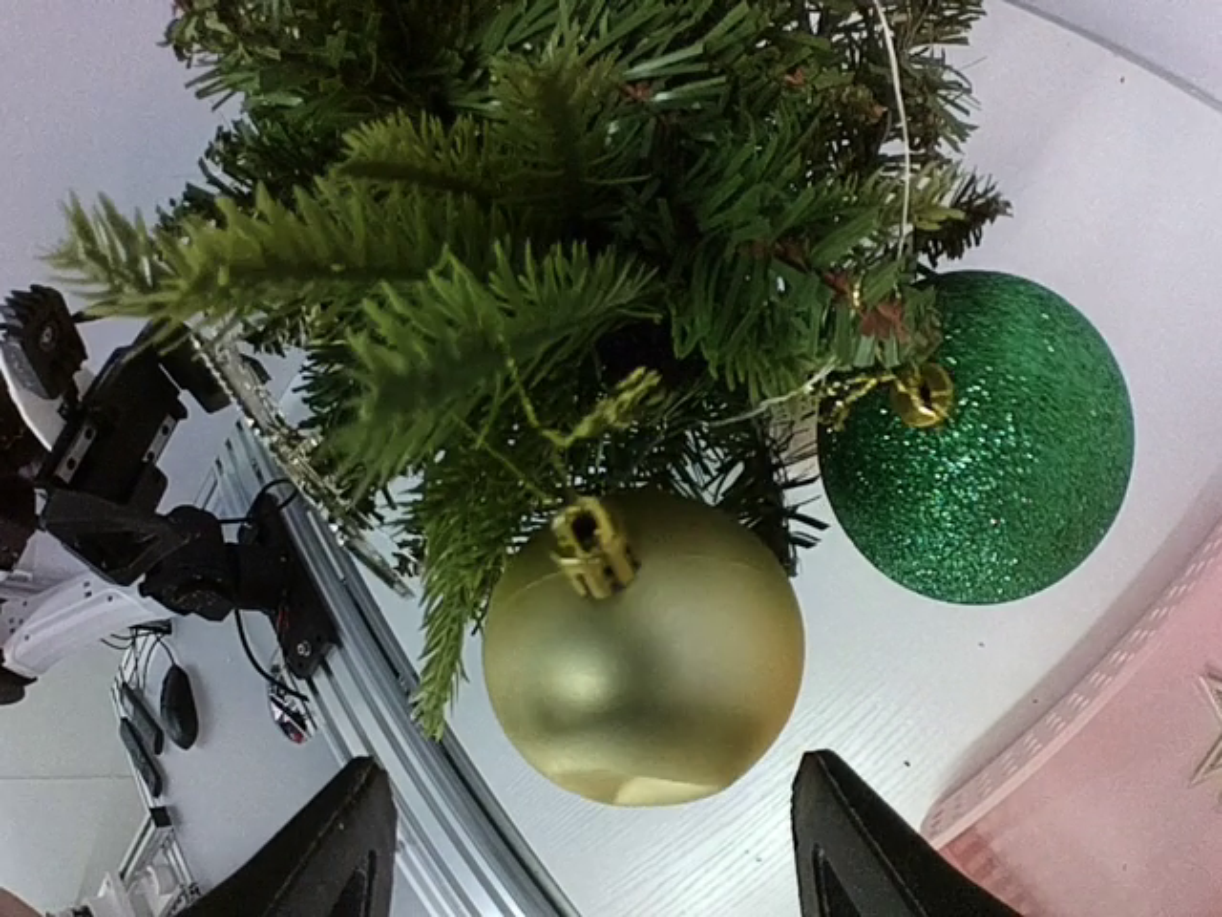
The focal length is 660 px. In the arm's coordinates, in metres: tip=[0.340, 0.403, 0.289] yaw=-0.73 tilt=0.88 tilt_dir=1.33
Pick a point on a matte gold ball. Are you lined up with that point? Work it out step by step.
Matte gold ball: at (642, 696)
Spot straight below the gripper: (605, 790)
Error right in the picture ≈ 0.009 m
Error up in the picture ≈ 0.016 m
Picture right, in the arm's axes = (cos(yaw), sin(yaw)) = (cos(-0.73), sin(-0.73)) = (0.745, -0.667)
Picture up, in the arm's axes = (-sin(yaw), cos(yaw)) = (0.667, 0.745)
Move = error right · picture right + error up · picture up = 0.009 · (0.745, -0.667) + 0.016 · (0.667, 0.745) = (0.017, 0.006) m
Target = tip + move = (0.340, 0.403) + (0.017, 0.006) = (0.357, 0.409) m
Length of the move = √(0.017² + 0.006²) = 0.018 m
Lined up (within 0.02 m)? 0.018 < 0.02, so yes
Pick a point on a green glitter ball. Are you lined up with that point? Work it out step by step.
Green glitter ball: at (982, 507)
Spot straight below the gripper: (605, 790)
Error right in the picture ≈ 0.063 m
Error up in the picture ≈ 0.044 m
Picture right, in the arm's axes = (cos(yaw), sin(yaw)) = (cos(-0.73), sin(-0.73)) = (0.745, -0.667)
Picture up, in the arm's axes = (-sin(yaw), cos(yaw)) = (0.667, 0.745)
Move = error right · picture right + error up · picture up = 0.063 · (0.745, -0.667) + 0.044 · (0.667, 0.745) = (0.076, -0.009) m
Target = tip + move = (0.340, 0.403) + (0.076, -0.009) = (0.416, 0.394) m
Length of the move = √(0.076² + (-0.009)²) = 0.077 m
Lined up (within 0.02 m)? 0.077 ≥ 0.02, so no
